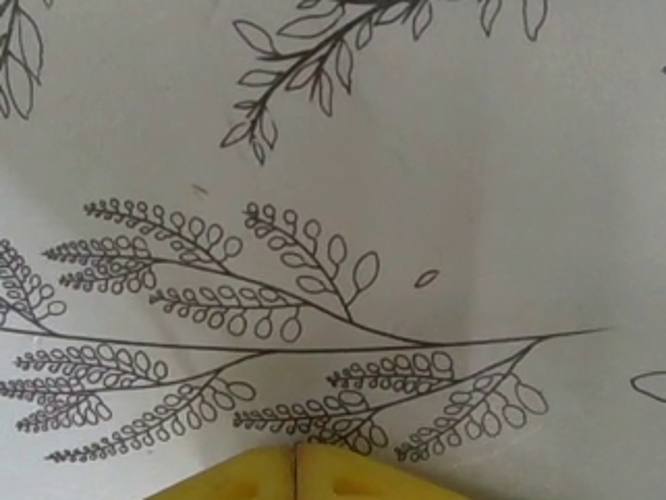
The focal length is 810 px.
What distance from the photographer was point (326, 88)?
0.280 ft

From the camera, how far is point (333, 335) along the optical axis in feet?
0.32

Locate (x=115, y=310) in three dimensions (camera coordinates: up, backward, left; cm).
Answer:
(-0.7, -9.6, 2.6)

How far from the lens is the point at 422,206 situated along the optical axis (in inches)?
3.54

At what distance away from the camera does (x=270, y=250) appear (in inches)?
3.64

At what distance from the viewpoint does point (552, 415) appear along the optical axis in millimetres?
99

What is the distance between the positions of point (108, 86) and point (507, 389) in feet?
0.19

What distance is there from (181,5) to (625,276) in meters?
0.06

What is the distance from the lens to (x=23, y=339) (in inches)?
3.86

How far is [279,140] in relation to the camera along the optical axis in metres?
0.09

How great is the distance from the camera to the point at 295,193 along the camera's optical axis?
0.09 meters

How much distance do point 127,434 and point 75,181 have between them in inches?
1.32

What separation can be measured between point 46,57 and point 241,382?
4.4 centimetres

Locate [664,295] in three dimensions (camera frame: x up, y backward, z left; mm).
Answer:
(-5, -93, -37)

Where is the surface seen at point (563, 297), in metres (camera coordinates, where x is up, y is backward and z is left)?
(-0.005, -0.094, -0.026)

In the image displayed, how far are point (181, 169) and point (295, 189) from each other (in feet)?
0.04

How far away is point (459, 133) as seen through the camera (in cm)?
8.7

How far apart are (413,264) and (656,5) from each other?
0.04 m
